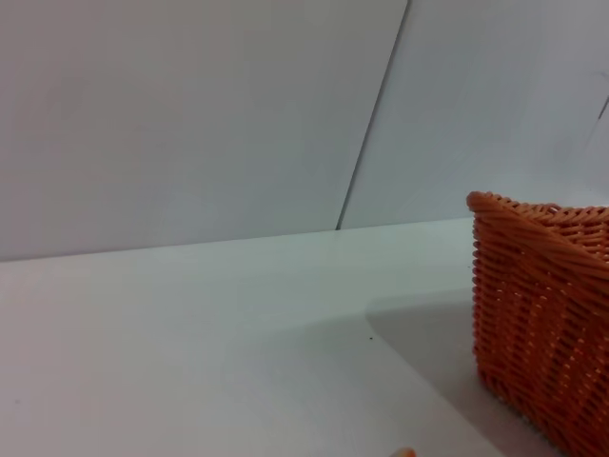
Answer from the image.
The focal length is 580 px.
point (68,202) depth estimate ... 12 inches
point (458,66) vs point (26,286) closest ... point (26,286)
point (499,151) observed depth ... 21 inches
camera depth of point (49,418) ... 9 inches
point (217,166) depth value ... 14 inches
